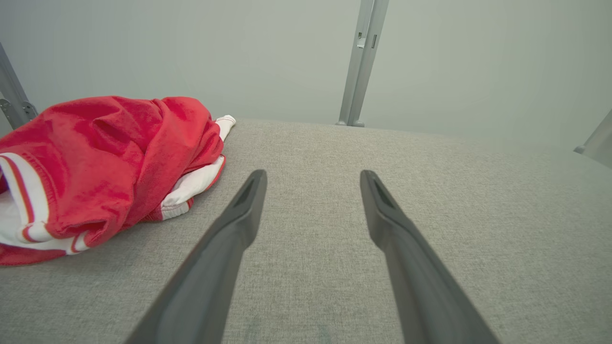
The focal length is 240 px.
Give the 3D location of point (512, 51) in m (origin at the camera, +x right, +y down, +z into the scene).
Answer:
(0.626, -0.343, 0.675)

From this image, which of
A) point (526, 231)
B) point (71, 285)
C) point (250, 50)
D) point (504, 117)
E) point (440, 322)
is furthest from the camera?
point (504, 117)

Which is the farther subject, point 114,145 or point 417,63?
point 417,63

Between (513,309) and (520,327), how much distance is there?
0.014 m

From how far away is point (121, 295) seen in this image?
0.165m

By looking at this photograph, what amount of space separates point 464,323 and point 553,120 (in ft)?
3.872

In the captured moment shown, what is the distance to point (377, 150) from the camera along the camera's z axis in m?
0.365

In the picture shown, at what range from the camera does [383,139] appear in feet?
1.341

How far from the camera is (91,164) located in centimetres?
16.7

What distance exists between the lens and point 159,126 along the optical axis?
0.718ft

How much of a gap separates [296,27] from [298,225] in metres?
0.572

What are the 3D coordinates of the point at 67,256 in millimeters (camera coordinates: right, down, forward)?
(-196, 75, 181)

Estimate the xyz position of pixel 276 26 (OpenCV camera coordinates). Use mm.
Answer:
(-77, -366, 608)

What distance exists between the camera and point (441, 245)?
0.225 m

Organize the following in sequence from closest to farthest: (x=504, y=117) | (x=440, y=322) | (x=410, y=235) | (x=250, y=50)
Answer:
(x=440, y=322) → (x=410, y=235) → (x=250, y=50) → (x=504, y=117)

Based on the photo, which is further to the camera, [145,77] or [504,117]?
[504,117]

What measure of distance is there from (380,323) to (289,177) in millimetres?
171

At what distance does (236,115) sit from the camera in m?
0.744

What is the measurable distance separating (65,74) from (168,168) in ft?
2.523

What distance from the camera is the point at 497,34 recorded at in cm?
64.7

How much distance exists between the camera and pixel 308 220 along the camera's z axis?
0.234 metres

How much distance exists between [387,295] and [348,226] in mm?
69

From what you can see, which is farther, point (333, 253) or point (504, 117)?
point (504, 117)
